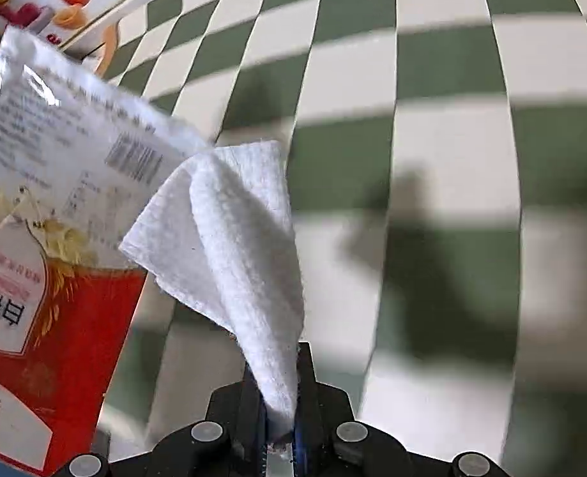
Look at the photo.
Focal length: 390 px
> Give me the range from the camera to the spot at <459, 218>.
The spot at <459, 218> is at a depth of 18.6 centimetres.
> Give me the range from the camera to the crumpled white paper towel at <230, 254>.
The crumpled white paper towel at <230, 254> is at a depth of 10.8 centimetres.
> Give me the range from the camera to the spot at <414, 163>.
The spot at <414, 163> is at a depth of 20.9 centimetres.
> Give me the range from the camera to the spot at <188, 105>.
The spot at <188, 105> is at a depth of 33.9 centimetres.
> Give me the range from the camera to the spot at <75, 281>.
The spot at <75, 281> is at a depth of 18.0 centimetres.
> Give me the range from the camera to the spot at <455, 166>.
The spot at <455, 166> is at a depth of 19.6 centimetres.
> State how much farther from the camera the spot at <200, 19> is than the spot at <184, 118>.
The depth of the spot at <200, 19> exceeds that of the spot at <184, 118> by 6.5 centimetres.
